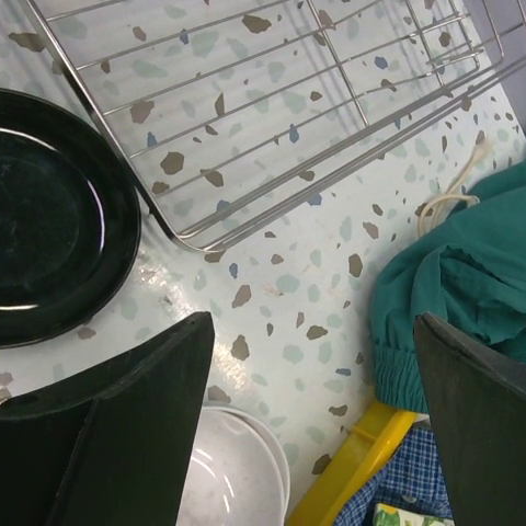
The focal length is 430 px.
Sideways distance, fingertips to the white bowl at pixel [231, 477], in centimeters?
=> left by 5.8 cm
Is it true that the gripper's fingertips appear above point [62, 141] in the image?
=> no
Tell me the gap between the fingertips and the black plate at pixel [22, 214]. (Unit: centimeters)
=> 21.8 cm
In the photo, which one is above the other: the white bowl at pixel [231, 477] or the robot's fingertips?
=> the robot's fingertips
